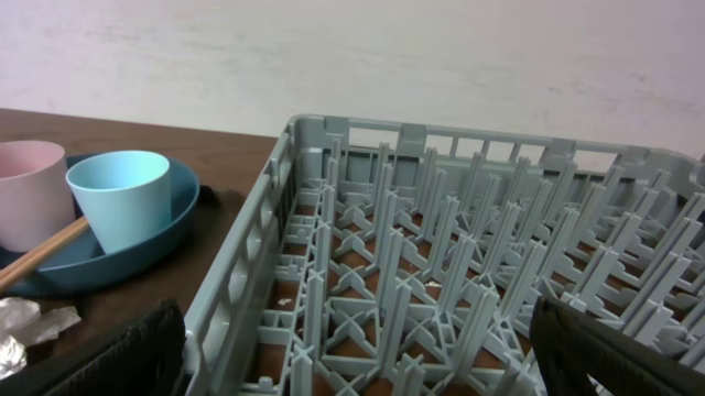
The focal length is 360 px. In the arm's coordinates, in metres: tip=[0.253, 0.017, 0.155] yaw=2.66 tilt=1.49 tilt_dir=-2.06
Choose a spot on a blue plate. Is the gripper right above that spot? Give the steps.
Blue plate: pixel (79, 270)
Going straight down, the gripper lands: below the image
Offset right in the image ≈ -0.193 m
Offset up in the image ≈ 0.135 m
Image right, in the arm's axes = (cos(yaw), sin(yaw)) = (cos(2.66), sin(2.66)) = (-0.886, 0.463)
Image up, in the arm's axes = (-sin(yaw), cos(yaw)) = (-0.463, -0.886)
Move = offset right × image right + offset up × image up = -0.193 × (-0.886, 0.463) + 0.135 × (-0.463, -0.886) = (0.108, -0.209) m
New position = tip + move = (0.253, 0.017) + (0.108, -0.209) = (0.361, -0.192) m
Distance to move = √(0.108² + (-0.209)²) = 0.235 m
Lined up (within 0.02 m)? 0.235 ≥ 0.02, so no
